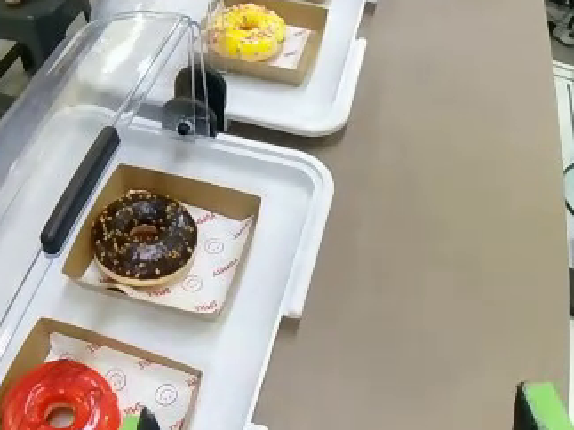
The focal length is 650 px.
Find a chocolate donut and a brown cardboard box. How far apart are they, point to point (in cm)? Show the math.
Chocolate donut: at (146, 233), depth ≈ 54.9 cm
Brown cardboard box: at (36, 349), depth ≈ 48.6 cm
Difference across the image ≈ 12.2 cm
Depth difference = 54.9 - 48.6 = 6.3 cm
Total distance = √(difference across the image² + depth difference²) = √(12.2² + 6.3²) = 13.7 cm
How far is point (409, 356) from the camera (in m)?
0.534
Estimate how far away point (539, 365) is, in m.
0.536
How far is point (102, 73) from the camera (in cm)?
44.5
